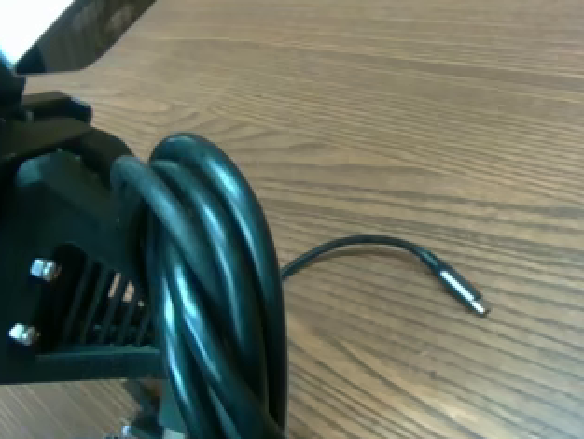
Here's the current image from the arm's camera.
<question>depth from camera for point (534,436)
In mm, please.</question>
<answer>246 mm</answer>
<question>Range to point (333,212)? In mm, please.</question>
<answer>380 mm</answer>
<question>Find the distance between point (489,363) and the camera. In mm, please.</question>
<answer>274 mm</answer>
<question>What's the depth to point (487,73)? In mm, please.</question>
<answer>403 mm</answer>
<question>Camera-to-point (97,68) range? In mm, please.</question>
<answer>679 mm</answer>
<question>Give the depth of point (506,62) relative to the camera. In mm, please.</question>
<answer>404 mm</answer>
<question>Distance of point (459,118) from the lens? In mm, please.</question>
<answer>387 mm</answer>
